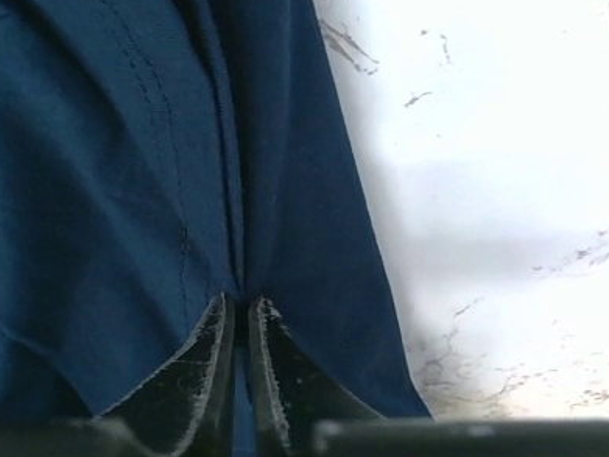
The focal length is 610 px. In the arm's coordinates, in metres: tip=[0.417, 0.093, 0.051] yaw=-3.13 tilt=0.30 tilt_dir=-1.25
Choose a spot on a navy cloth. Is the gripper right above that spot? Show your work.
Navy cloth: at (50, 125)
Spot straight below the gripper: (243, 299)
Gap right in the picture: about -0.050 m
Gap up in the picture: about 0.038 m
Picture right, in the arm's axes = (cos(yaw), sin(yaw)) = (cos(-3.13), sin(-3.13)) = (-1.000, -0.012)
Picture up, in the arm's axes = (-sin(yaw), cos(yaw)) = (0.012, -1.000)
Move = gap right * picture right + gap up * picture up = -0.050 * (-1.000, -0.012) + 0.038 * (0.012, -1.000) = (0.050, -0.037) m
New position = tip + move = (0.417, 0.093) + (0.050, -0.037) = (0.467, 0.056) m
Distance to move = sqrt(0.050^2 + (-0.037)^2) = 0.062 m
Lined up (within 0.02 m)? 0.062 >= 0.02, so no
